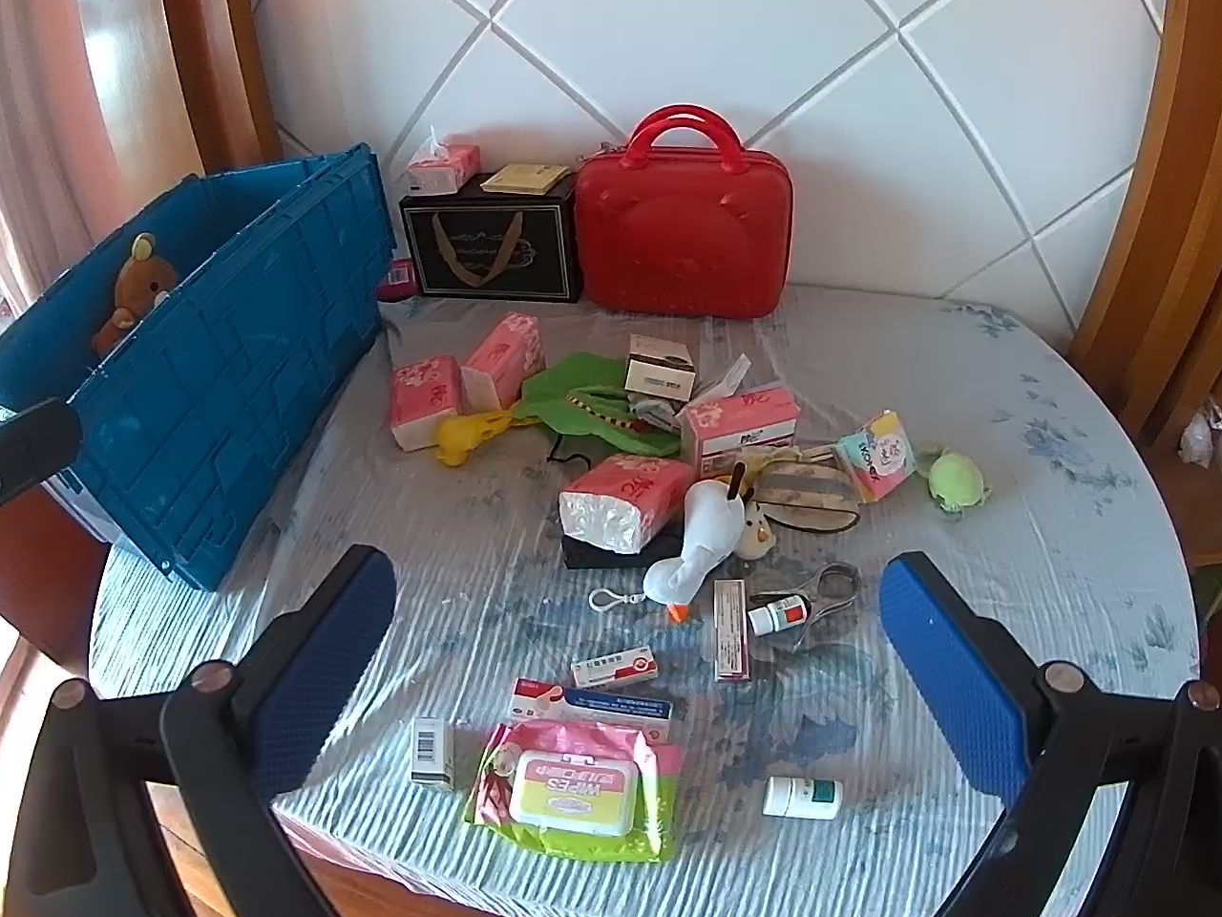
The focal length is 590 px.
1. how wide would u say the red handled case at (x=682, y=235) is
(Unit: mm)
About 301 mm, judging by the image.
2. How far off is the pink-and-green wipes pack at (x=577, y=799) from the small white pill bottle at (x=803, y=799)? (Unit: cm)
I get 17 cm.
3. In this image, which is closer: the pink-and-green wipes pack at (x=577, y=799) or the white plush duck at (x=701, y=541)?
The pink-and-green wipes pack is closer to the camera.
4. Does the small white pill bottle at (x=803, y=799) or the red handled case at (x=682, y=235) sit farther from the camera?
That's the red handled case.
